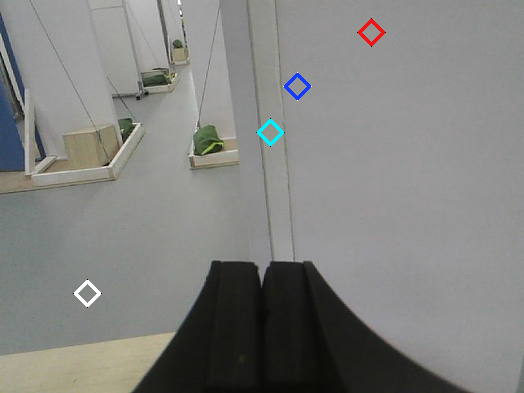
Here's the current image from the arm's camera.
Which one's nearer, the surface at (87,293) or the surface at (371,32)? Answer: surface at (371,32)
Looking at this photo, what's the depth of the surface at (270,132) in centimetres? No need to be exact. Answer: 50
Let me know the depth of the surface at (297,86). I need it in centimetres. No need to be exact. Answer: 49
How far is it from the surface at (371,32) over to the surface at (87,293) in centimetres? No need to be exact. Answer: 171
